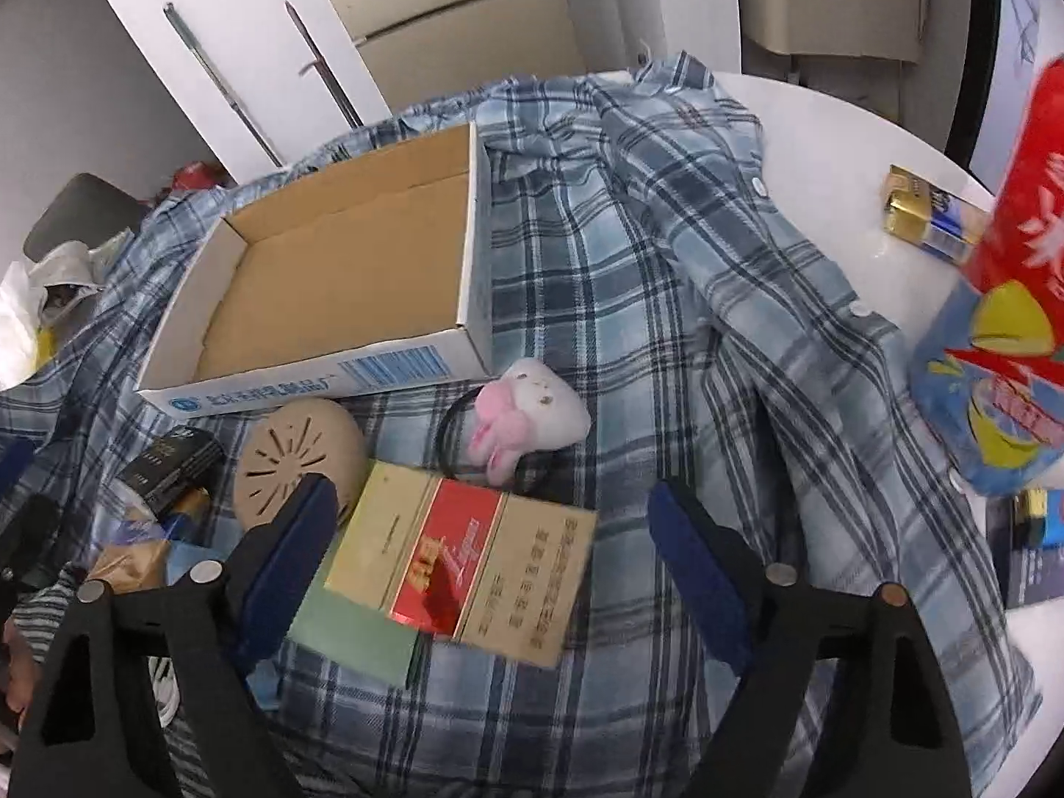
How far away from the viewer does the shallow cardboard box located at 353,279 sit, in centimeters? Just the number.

28.5

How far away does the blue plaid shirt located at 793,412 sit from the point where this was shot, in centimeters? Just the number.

11.9

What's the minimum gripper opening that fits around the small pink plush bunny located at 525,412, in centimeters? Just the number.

3.2

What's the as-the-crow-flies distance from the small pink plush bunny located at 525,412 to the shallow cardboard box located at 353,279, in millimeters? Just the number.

172

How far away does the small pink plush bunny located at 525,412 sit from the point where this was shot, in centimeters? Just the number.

16.8

